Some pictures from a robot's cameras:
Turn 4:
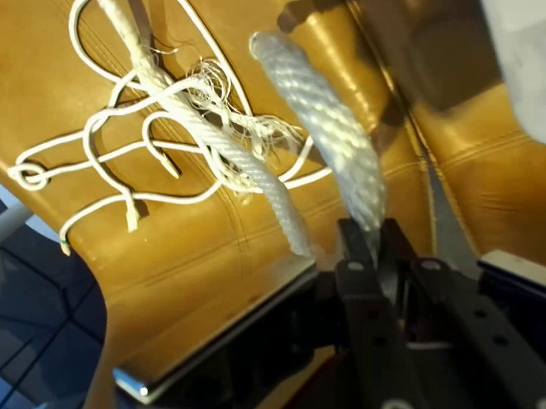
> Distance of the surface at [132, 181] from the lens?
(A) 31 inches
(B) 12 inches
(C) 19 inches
(C)
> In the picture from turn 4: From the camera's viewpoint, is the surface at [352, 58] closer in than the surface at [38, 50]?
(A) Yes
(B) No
(A)
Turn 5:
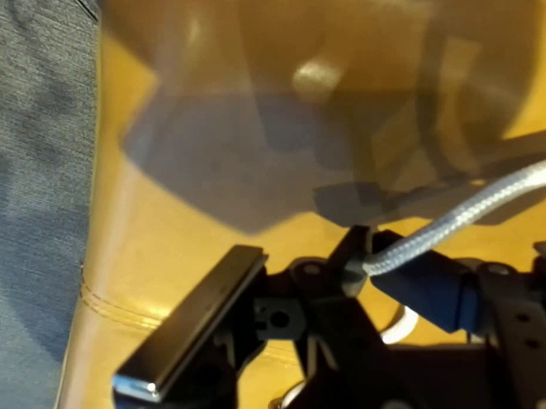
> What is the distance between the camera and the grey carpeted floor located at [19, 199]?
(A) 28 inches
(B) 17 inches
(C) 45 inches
(C)
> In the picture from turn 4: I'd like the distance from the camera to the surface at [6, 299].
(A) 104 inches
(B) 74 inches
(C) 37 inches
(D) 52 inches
(B)
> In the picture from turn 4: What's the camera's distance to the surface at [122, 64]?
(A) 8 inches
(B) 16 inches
(B)
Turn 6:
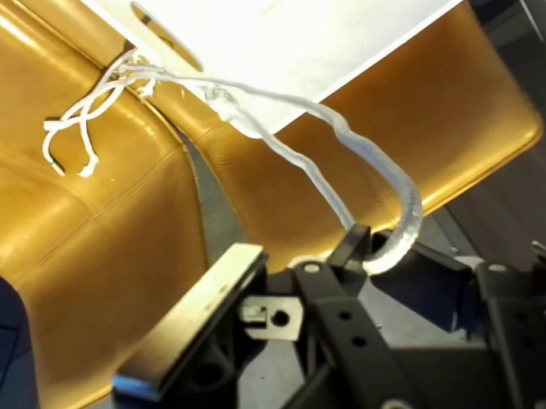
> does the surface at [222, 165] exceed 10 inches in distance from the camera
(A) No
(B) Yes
(B)
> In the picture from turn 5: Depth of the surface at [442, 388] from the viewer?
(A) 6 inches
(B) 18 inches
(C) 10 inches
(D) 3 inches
(D)
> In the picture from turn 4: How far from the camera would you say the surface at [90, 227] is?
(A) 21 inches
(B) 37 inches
(A)
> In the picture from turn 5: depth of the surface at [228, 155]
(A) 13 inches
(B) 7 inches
(B)
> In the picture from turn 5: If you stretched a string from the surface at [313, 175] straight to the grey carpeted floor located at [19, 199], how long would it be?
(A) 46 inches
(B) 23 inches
(A)
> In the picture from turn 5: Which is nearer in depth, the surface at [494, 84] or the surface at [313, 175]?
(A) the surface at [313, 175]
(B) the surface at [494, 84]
(B)
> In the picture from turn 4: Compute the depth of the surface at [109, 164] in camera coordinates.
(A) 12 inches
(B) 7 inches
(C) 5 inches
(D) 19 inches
(D)
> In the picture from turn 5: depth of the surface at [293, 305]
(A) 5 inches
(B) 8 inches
(A)
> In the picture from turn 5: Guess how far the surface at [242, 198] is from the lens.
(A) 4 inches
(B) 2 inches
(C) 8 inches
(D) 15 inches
(C)
